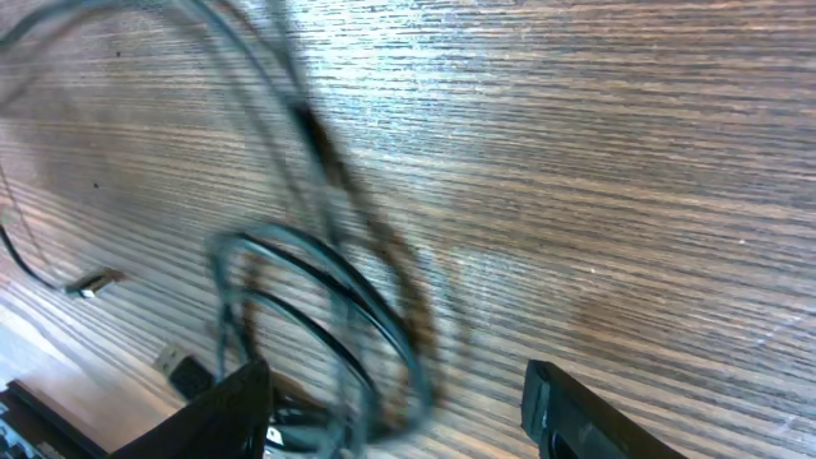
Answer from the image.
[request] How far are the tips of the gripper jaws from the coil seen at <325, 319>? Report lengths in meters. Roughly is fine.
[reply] About 0.06 m.
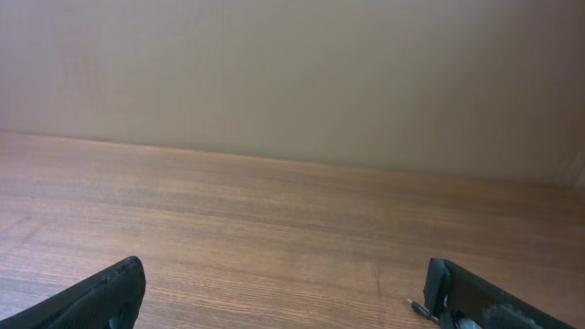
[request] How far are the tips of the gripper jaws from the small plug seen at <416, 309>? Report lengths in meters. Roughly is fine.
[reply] About 0.28 m.
